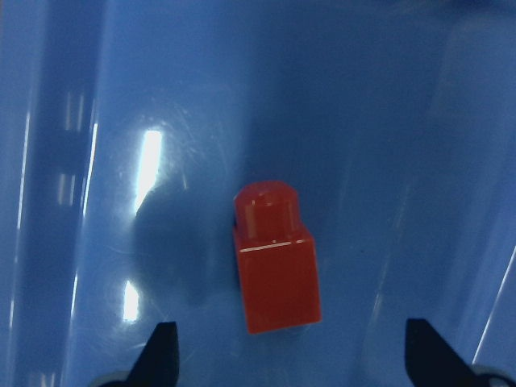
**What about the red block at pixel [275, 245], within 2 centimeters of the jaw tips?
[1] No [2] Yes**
1

